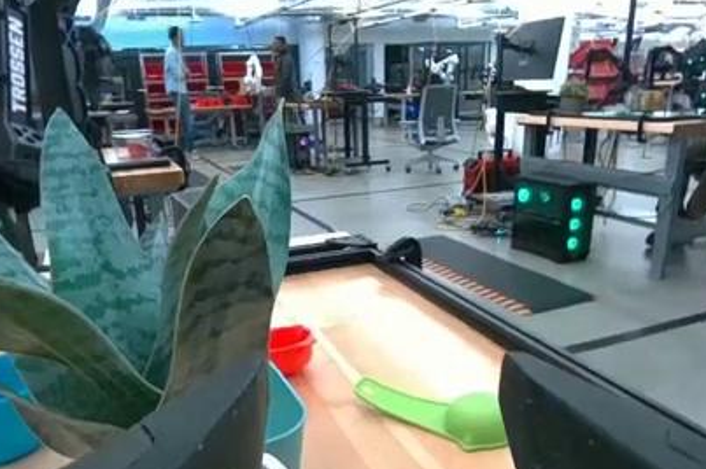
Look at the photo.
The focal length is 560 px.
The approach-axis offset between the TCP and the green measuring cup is twenty-six centimetres.
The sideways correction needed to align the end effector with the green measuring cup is eight centimetres to the right.
